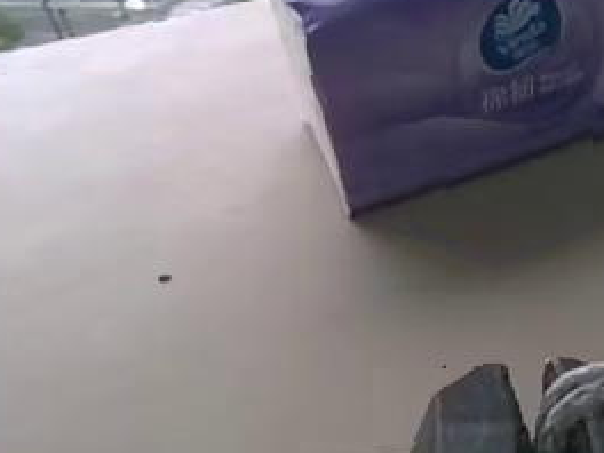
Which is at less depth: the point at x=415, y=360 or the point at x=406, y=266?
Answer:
the point at x=415, y=360
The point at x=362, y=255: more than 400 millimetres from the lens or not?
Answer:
no
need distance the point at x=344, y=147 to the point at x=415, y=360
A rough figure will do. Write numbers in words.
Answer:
eighty millimetres
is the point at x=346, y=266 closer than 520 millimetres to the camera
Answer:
yes
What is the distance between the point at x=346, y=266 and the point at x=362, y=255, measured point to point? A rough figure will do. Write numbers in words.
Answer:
six millimetres
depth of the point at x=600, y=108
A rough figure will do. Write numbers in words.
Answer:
two hundred seventy-three millimetres
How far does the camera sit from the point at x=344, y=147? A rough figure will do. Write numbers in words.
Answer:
two hundred sixty-eight millimetres
